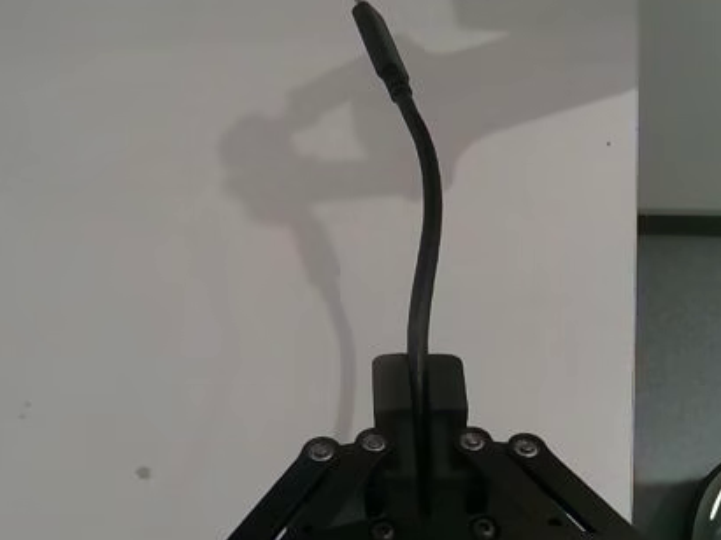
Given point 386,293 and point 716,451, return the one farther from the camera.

point 716,451

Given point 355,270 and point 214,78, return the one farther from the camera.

point 214,78

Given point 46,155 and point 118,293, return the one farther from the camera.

point 46,155

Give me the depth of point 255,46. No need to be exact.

420mm

